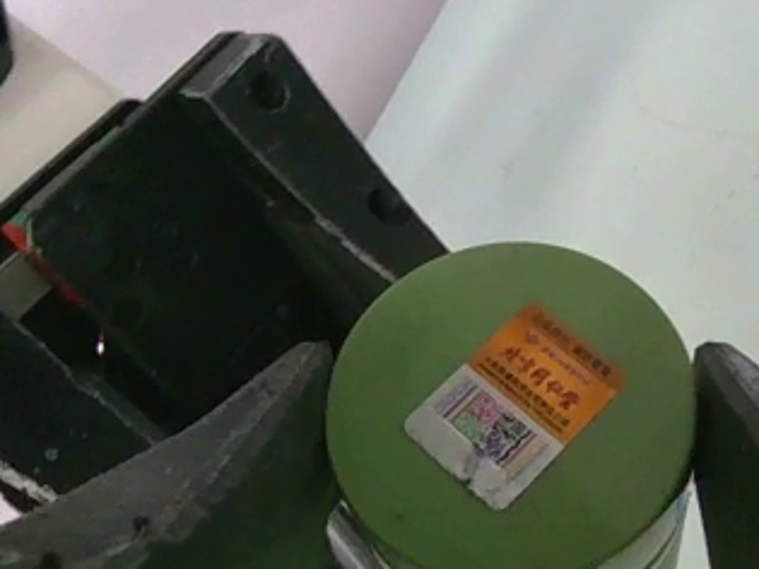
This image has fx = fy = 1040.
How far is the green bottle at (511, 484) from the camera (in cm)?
12.7
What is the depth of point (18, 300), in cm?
19.1
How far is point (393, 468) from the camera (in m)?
0.129
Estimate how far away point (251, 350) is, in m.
0.220
